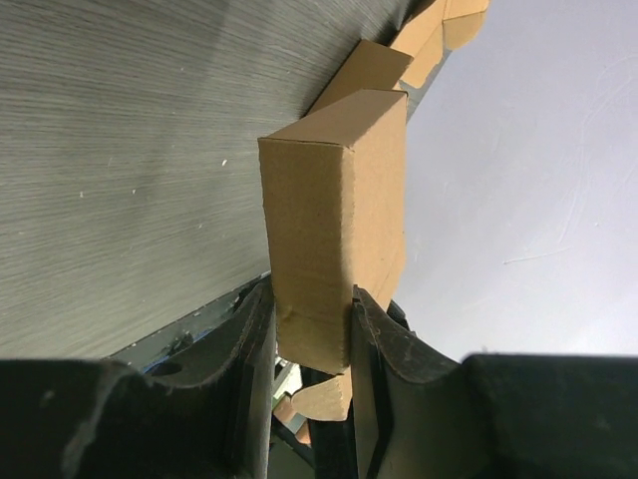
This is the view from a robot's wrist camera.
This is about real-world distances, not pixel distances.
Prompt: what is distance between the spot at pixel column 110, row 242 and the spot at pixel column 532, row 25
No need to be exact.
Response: 735 mm

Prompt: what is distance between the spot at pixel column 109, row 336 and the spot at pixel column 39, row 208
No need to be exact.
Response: 161 mm

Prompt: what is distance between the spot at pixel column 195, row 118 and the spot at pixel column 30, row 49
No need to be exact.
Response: 103 mm

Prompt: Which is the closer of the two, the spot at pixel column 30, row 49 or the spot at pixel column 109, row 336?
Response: The spot at pixel column 30, row 49

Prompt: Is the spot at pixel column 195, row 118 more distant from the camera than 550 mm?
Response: No

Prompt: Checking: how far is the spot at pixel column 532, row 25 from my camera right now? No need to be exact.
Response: 653 mm

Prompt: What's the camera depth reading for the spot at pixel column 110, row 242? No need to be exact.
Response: 247 mm

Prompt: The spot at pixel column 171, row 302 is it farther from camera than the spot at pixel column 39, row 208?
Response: Yes

